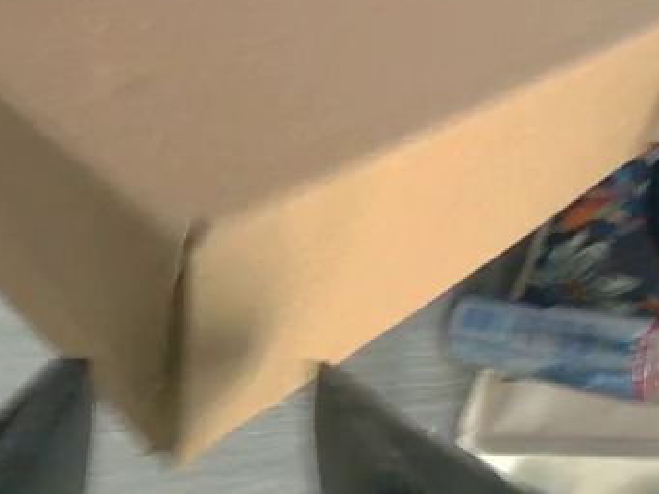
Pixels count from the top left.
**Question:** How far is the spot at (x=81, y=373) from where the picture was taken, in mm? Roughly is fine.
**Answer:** 136

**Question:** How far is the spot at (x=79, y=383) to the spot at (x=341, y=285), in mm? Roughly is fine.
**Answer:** 64

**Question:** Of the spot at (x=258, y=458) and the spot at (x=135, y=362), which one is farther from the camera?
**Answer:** spot at (x=258, y=458)

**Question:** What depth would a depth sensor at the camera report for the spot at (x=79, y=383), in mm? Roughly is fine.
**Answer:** 133

